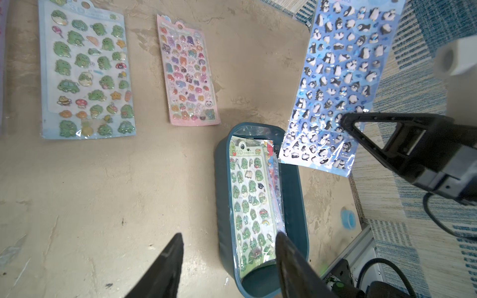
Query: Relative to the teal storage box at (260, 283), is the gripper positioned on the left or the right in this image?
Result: left
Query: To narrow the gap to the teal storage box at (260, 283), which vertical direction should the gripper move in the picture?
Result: down
